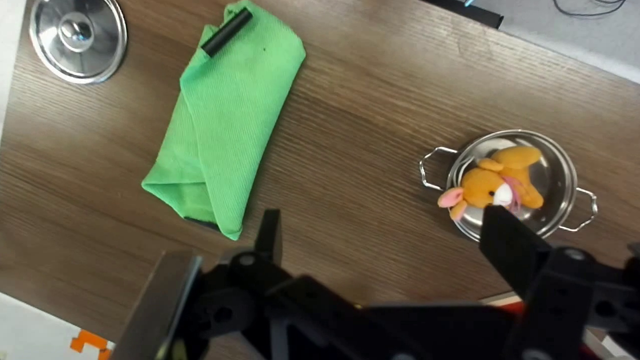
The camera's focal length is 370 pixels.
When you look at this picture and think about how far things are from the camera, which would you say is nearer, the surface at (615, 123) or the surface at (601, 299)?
the surface at (601, 299)
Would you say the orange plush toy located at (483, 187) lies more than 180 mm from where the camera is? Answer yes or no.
yes
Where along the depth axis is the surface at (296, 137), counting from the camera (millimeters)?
about 352 mm
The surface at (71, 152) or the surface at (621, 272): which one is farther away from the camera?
the surface at (71, 152)
